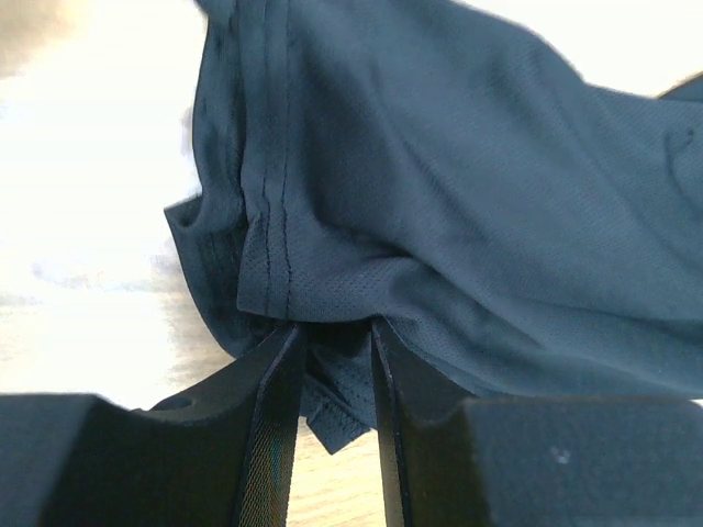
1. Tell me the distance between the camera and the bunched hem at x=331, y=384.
~15.8 cm
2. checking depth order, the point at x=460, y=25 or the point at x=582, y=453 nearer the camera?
the point at x=582, y=453
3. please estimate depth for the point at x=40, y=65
~12.3 cm
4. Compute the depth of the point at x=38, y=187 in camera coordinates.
~13.0 cm
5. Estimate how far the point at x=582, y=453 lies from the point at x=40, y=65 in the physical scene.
~15.9 cm
